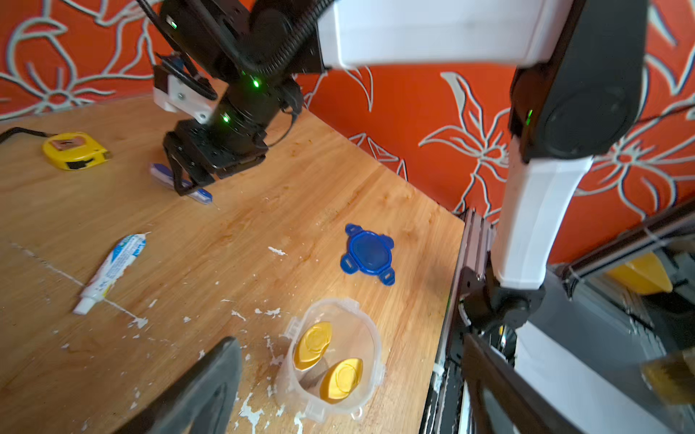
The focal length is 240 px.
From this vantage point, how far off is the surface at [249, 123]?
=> Approximately 278 mm.
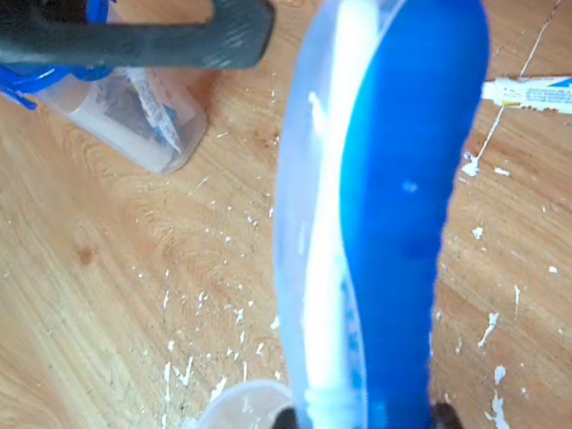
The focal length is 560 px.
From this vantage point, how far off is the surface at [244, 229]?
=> Approximately 432 mm.
